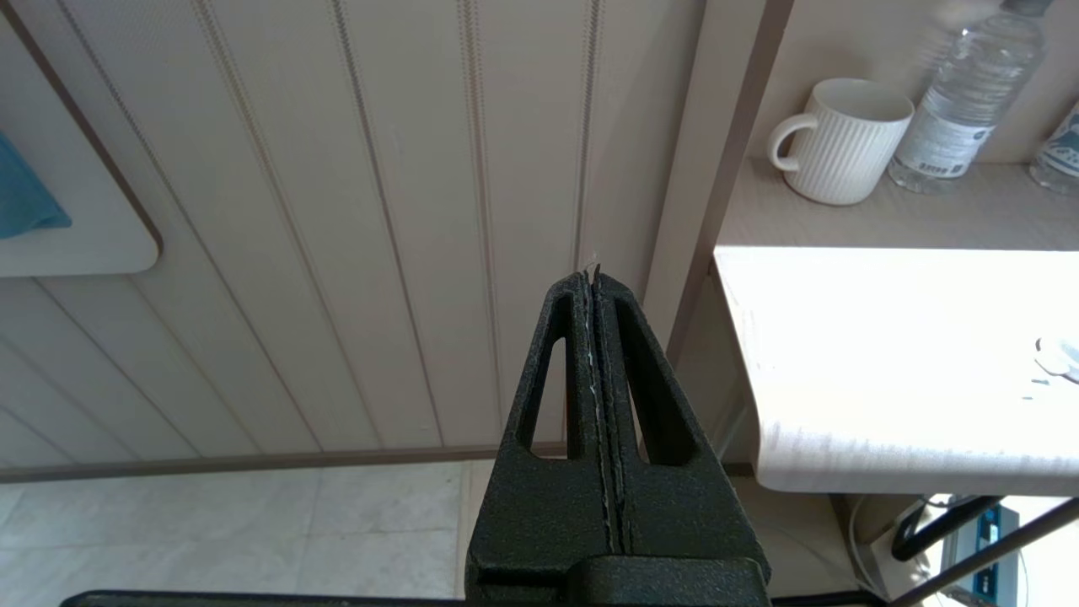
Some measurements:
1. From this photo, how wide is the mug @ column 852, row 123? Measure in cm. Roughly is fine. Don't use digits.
ten centimetres
